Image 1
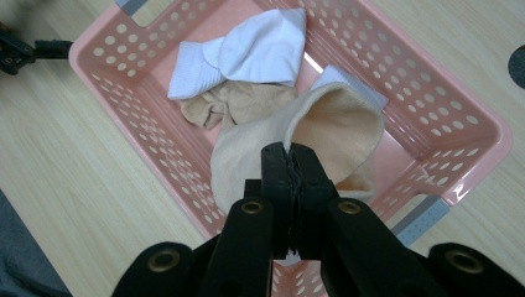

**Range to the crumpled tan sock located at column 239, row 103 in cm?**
27.0 cm.

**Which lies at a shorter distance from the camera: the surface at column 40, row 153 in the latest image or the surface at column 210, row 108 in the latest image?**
The surface at column 210, row 108 in the latest image.

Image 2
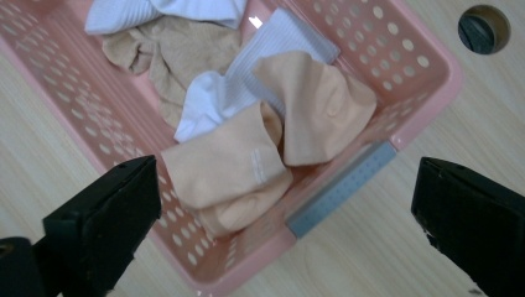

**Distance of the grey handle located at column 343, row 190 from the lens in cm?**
15.7 cm.

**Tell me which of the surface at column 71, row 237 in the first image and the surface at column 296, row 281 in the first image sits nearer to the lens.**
The surface at column 296, row 281 in the first image.

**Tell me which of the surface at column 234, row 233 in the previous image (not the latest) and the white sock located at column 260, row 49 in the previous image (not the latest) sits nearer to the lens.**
The surface at column 234, row 233 in the previous image (not the latest).

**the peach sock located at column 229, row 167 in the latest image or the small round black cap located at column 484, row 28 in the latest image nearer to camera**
The peach sock.

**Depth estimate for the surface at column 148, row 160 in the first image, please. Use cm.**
21.0 cm.

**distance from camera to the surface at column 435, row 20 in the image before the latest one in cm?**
27.2 cm.

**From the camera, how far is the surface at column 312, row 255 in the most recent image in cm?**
23.6 cm.

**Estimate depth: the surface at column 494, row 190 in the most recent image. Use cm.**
6.5 cm.

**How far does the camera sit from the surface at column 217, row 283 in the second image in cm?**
15.2 cm.

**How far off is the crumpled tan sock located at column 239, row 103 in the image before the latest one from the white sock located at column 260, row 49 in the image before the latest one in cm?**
5.8 cm.

